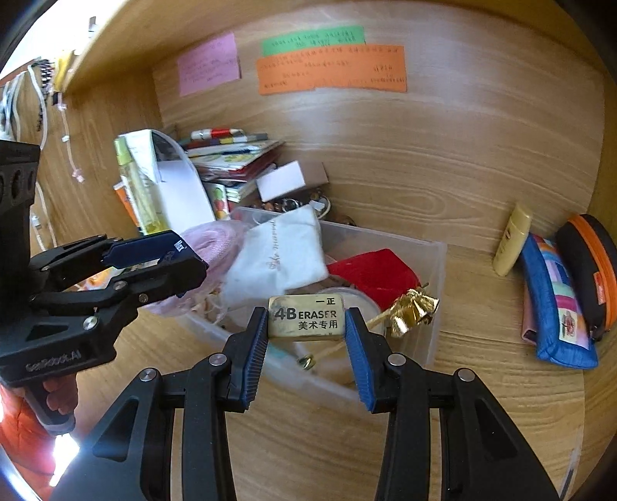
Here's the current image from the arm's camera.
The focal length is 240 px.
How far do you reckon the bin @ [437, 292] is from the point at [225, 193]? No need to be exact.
About 0.27 m, straight-line.
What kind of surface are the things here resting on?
A light wooden desk
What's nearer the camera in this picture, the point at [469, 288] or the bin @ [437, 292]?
The bin @ [437, 292] is closer.
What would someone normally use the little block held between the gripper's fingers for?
It is an eraser, used for rubbing out pencil marks.
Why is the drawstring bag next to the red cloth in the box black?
The bag next to the red cloth is actually white, not black.
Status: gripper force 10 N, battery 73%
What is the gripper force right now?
The gripper force is 10 N.
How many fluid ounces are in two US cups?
16 fluid ounces
